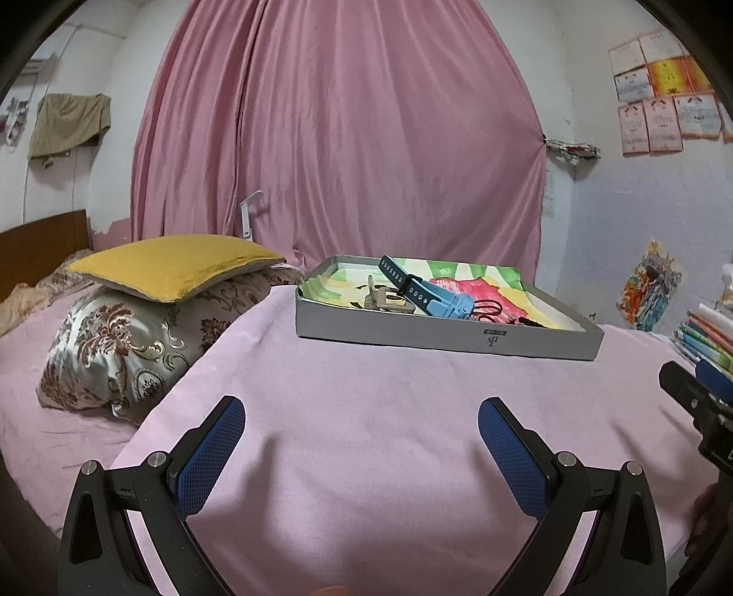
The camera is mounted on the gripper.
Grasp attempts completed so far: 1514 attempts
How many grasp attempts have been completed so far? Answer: So far, 1514 grasp attempts have been completed.
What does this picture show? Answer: A gripper's open fingers face a cloth-covered table holding a box of small items, with cushions to the left and a curtain behind.
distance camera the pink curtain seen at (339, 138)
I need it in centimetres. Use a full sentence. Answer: Measured from the camera, the pink curtain seen at (339, 138) is 115.9 centimetres away.
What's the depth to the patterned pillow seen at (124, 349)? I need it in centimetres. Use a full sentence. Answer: The distance between the lens and the patterned pillow seen at (124, 349) is 35.0 centimetres.
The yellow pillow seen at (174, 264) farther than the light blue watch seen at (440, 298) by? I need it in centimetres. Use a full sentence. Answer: Along the viewing axis, the yellow pillow seen at (174, 264) lies beyond the light blue watch seen at (440, 298) by 20.5 centimetres.
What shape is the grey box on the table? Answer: The grey box is rectangular with low sides.
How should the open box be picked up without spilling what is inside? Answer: Hold it by opposite sides and keep it level while lifting.
